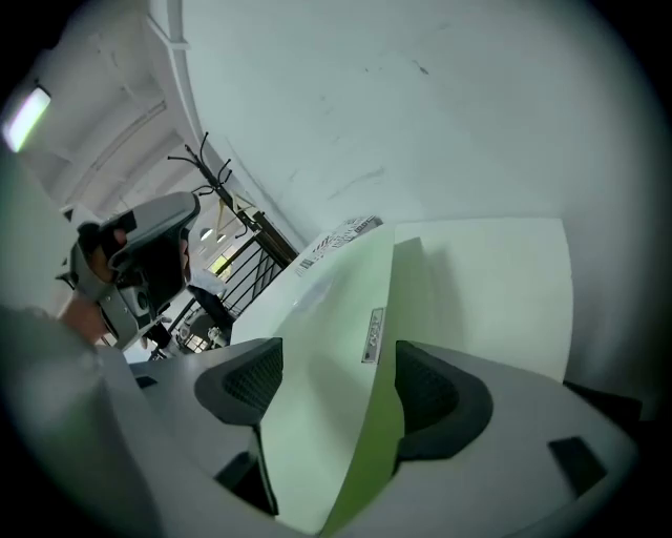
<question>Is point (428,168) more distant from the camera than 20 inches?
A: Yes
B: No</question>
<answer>B</answer>
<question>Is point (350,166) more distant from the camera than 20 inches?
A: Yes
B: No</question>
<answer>B</answer>
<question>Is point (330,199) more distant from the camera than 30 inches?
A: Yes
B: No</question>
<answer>B</answer>
